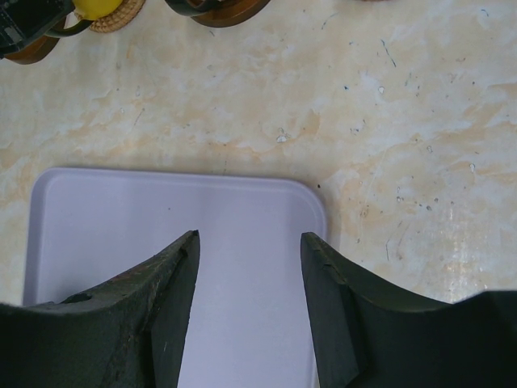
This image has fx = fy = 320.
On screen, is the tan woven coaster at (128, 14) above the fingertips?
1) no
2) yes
2) yes
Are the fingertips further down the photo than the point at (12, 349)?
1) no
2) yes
1) no
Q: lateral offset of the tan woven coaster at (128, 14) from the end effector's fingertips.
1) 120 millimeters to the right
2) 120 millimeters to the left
2) 120 millimeters to the left
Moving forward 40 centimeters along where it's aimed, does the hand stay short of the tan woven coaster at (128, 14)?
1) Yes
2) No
2) No
